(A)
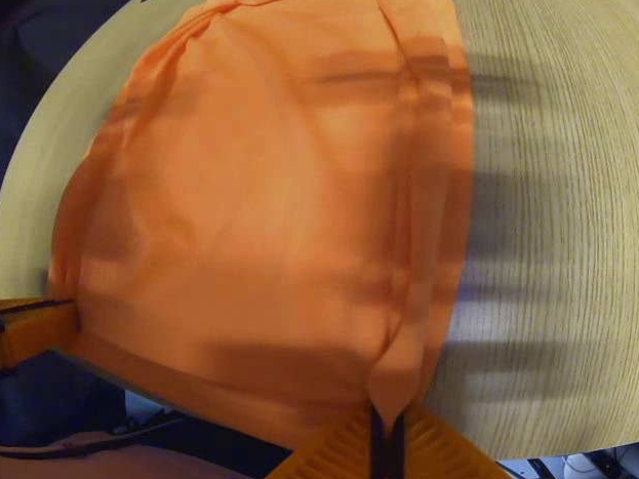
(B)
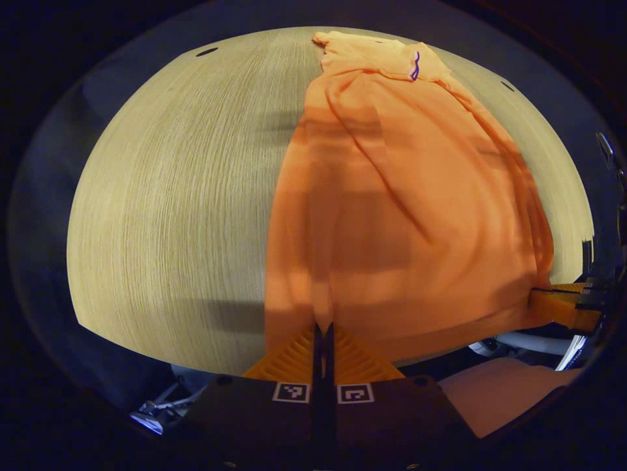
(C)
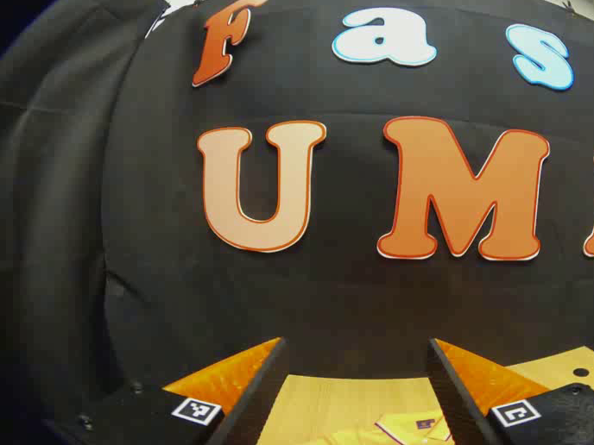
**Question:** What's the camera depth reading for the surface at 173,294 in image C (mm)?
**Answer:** 661

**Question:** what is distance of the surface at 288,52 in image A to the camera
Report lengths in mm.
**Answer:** 184

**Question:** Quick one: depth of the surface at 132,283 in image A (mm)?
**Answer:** 185

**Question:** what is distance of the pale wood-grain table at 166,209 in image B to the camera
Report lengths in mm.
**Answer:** 162

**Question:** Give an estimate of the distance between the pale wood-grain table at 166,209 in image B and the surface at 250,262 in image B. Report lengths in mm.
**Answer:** 105

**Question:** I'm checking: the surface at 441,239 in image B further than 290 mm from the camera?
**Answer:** nope

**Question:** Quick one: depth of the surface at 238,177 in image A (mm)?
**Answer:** 176

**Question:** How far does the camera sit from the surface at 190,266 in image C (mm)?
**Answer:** 680

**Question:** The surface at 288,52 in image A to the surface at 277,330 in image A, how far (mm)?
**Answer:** 191

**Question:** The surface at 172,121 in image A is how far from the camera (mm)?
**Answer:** 201

